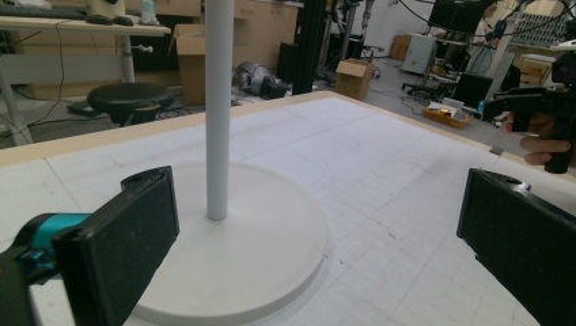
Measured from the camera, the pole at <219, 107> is 22.2 centimetres away.
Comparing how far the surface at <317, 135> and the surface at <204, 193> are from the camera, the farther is the surface at <317, 135>.
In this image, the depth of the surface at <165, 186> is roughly 8.4 centimetres.
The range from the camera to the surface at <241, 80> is 261.2 centimetres.
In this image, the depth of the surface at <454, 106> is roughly 305.6 centimetres.
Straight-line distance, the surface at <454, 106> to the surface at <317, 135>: 309.6 centimetres.
